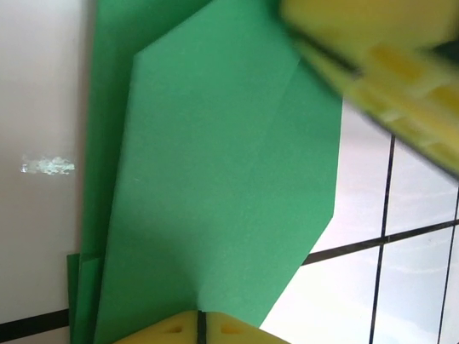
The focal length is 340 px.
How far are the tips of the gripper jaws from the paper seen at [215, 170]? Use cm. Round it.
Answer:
Close to 4cm.
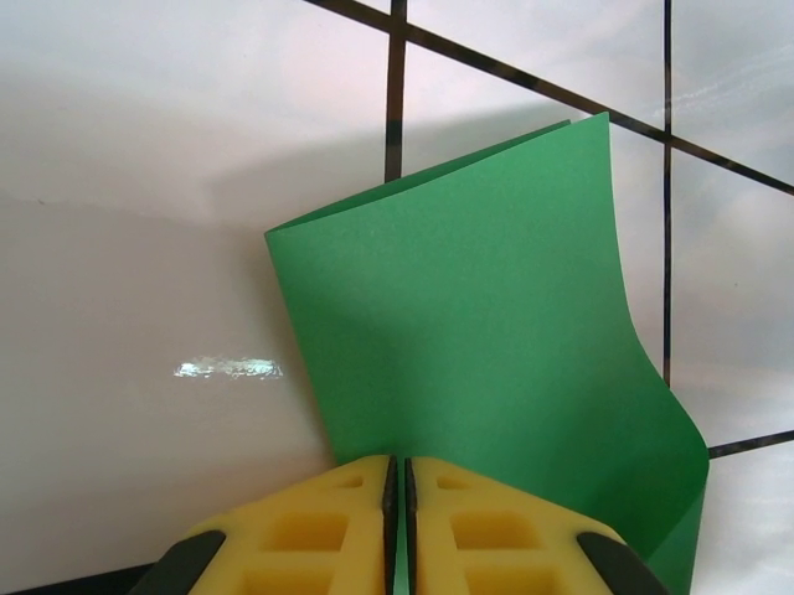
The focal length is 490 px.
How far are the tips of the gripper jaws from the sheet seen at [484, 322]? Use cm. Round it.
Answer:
Close to 4cm.
